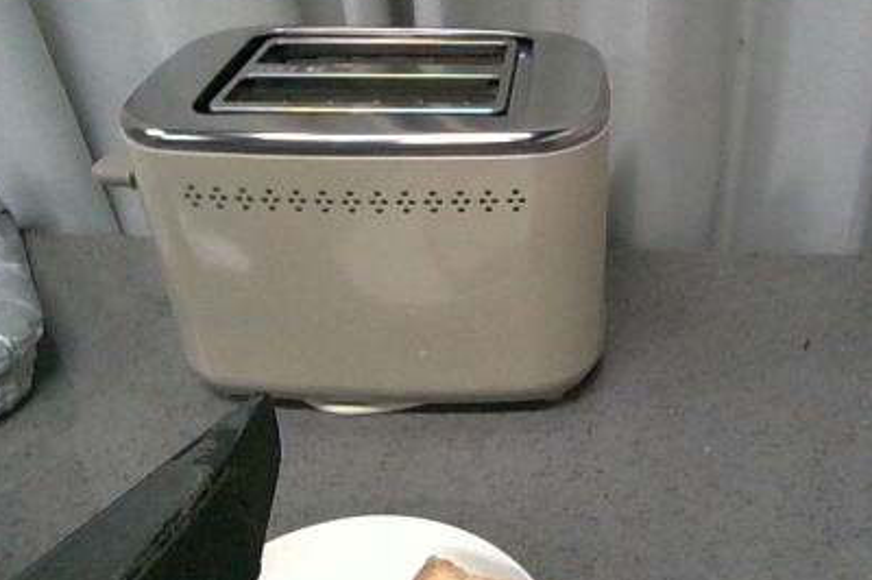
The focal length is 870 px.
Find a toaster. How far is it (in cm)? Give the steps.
Pixel: (378, 201)
Endpoints: (150, 216), (605, 222)
Apparent span = sqrt((605 - 150)^2 + (222 - 216)^2) = 455 px
Physical span ≈ 23.5 cm
Depth = focal length * physical span / apparent span = 870 * 23.5 / 455 = 44.9 cm
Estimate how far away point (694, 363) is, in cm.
54.5
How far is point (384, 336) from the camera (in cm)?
46.9
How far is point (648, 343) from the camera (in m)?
0.56
